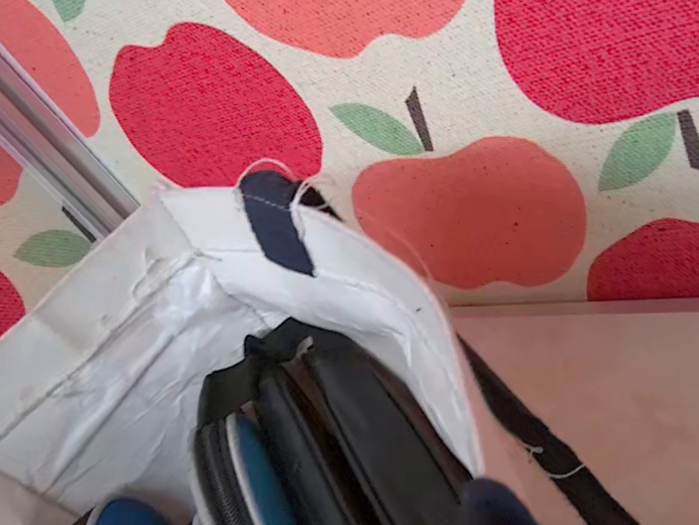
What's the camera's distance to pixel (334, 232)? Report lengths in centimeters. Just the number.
19
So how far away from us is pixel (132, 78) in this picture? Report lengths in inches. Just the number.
22
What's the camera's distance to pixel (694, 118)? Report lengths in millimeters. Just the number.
386
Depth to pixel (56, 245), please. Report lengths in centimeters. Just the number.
64
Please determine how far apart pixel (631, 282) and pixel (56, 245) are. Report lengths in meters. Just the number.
0.50
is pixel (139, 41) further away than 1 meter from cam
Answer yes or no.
No
